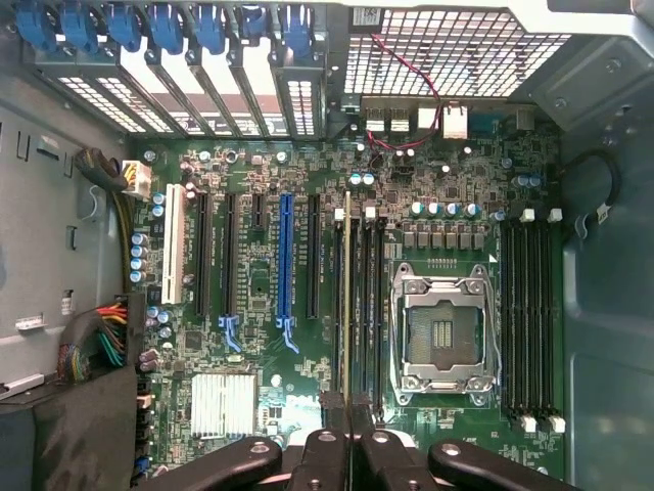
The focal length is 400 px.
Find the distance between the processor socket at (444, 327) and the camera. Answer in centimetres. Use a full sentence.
The depth of the processor socket at (444, 327) is 29.4cm.
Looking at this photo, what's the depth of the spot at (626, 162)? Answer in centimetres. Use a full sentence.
The range from the camera to the spot at (626, 162) is 23.9cm.
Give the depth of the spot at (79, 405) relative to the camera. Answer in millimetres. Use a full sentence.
In camera coordinates, the spot at (79, 405) has a depth of 207mm.
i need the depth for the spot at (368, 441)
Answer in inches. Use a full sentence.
Relative to the camera, the spot at (368, 441) sits at a depth of 3.8in.
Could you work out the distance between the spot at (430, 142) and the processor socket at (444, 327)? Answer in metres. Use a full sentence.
The real-world distance between the spot at (430, 142) and the processor socket at (444, 327) is approximately 0.139m.
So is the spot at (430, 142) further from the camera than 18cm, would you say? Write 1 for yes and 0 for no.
1
